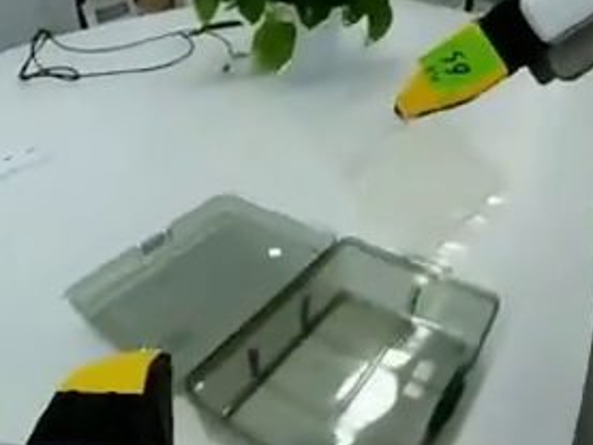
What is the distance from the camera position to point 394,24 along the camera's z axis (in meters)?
1.197

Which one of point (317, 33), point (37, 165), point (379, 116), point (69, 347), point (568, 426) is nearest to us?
point (568, 426)

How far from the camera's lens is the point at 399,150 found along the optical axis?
52.5 cm

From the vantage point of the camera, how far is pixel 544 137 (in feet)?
1.915

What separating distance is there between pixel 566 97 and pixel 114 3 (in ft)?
9.010

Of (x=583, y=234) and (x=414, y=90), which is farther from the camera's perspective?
(x=583, y=234)

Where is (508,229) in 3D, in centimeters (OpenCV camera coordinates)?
(20.1, 1.1, 39.9)

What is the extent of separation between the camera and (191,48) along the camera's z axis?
2.823 feet

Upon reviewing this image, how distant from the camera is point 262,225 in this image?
35.3 centimetres

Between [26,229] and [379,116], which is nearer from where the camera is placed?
[26,229]

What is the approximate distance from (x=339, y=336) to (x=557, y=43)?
224 millimetres

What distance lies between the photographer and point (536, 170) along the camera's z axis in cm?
50.1

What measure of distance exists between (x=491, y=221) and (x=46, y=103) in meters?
0.638

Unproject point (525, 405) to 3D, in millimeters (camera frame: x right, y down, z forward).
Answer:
(137, 122, 244)

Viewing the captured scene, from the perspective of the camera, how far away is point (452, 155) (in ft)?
1.717

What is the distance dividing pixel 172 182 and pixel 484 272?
307 millimetres

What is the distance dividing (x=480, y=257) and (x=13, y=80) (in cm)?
81.4

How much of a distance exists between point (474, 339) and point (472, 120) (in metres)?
0.438

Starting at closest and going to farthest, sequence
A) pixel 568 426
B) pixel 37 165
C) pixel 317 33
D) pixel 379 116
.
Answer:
pixel 568 426 → pixel 37 165 → pixel 379 116 → pixel 317 33

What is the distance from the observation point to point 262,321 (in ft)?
0.847

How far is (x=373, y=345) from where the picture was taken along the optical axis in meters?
0.290

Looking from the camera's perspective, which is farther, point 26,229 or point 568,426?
point 26,229

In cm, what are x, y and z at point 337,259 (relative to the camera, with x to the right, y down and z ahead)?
(2.7, 2.6, 30.6)
